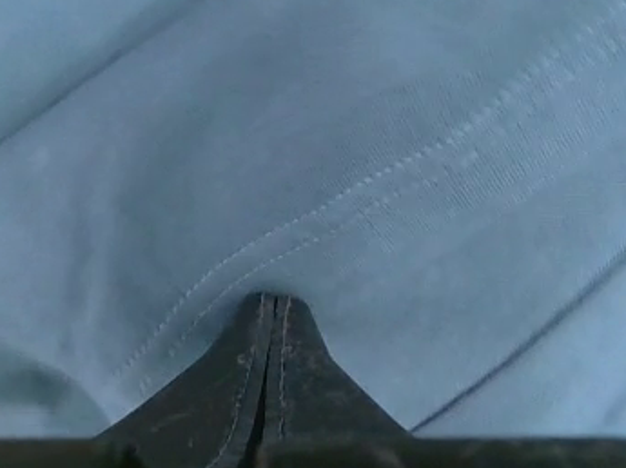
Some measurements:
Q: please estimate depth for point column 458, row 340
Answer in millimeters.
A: 157 millimeters
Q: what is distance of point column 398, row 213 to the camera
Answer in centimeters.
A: 14.2 centimeters
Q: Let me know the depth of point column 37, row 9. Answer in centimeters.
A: 12.6 centimeters
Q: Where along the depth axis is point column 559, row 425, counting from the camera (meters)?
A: 0.170 meters
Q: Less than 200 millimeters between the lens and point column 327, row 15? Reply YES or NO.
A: YES
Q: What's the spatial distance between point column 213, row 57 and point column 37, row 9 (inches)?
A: 1.3 inches
